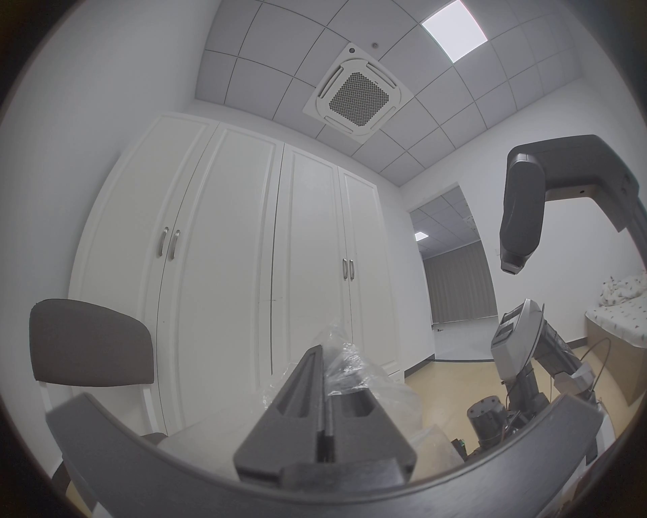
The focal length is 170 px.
12 meters — is the surface at (468, 240) closer than that to the camera? Return a boolean.
=> true
Depth order question: does the surface at (343, 154) come after the surface at (457, 373) going away from the camera? Return a boolean.
=> true
As seen in the photo, which lies farther from the camera: the surface at (373, 326) or the surface at (237, 247)? Reply in plain English.
=> Comparing the surface at (237, 247) and the surface at (373, 326), the more distant object is the surface at (373, 326).
Could you tell me how far apart the surface at (468, 240) and the surface at (457, 373) really are? Reply in plain English.
=> From the surface at (468, 240) to the surface at (457, 373) it is 5.72 meters.
Find the depth of the surface at (452, 367). Reply in plain English.
=> From the look of it, the surface at (452, 367) is 1.63 meters from the camera.
